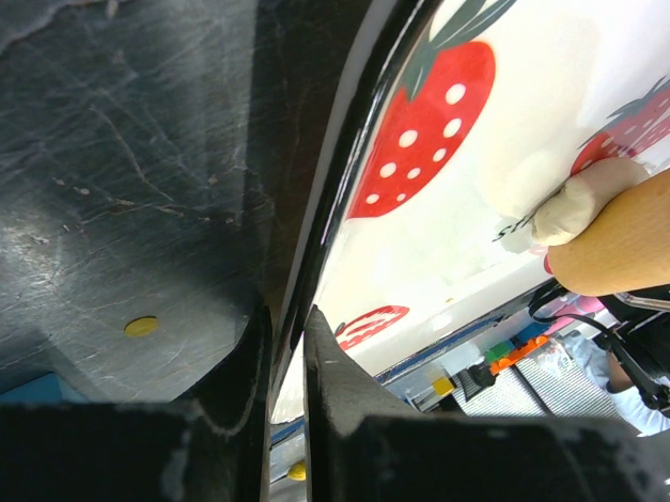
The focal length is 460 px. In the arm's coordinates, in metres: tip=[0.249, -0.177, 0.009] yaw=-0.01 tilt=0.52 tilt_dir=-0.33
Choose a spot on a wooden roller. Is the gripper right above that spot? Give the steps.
Wooden roller: pixel (660, 239)
Spot straight below the gripper: (284, 306)
Gap right in the picture ≈ 0.127 m
Gap up in the picture ≈ 0.004 m
Picture right, in the arm's axes = (cos(yaw), sin(yaw)) = (cos(-0.01), sin(-0.01)) = (1.000, -0.010)
Picture up, in the arm's axes = (-sin(yaw), cos(yaw)) = (0.010, 1.000)
Move = gap right × picture right + gap up × picture up = 0.127 × (1.000, -0.010) + 0.004 × (0.010, 1.000) = (0.127, 0.003) m
Target = tip + move = (0.249, -0.177) + (0.127, 0.003) = (0.376, -0.174) m
Distance to move = √(0.127² + 0.003²) = 0.127 m
Lined up (within 0.02 m)? 0.127 ≥ 0.02, so no
